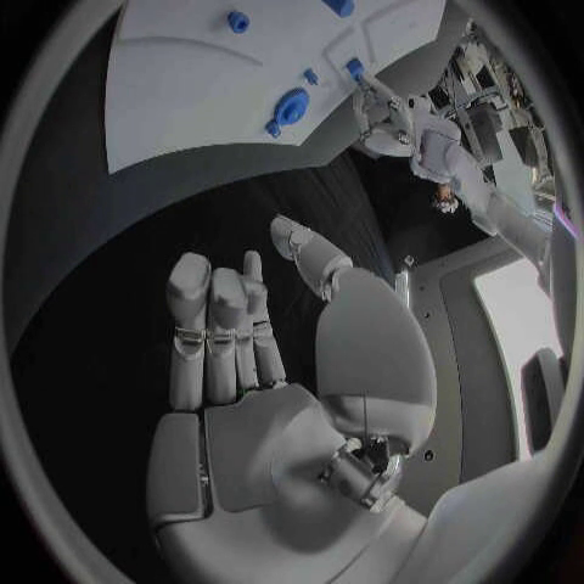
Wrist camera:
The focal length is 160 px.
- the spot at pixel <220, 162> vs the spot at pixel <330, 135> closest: the spot at pixel <220, 162>
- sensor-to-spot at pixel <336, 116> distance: 0.310 metres
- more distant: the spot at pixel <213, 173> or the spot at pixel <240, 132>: the spot at pixel <213, 173>
